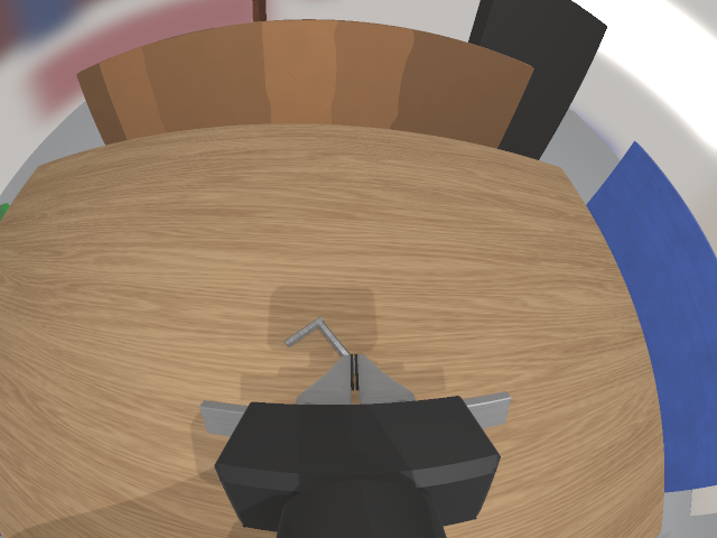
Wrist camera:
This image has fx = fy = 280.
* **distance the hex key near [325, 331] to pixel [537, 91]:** 1.875 m
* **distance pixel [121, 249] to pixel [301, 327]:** 0.193 m
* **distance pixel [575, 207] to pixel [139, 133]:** 0.888 m
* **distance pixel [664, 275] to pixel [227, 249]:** 0.601 m
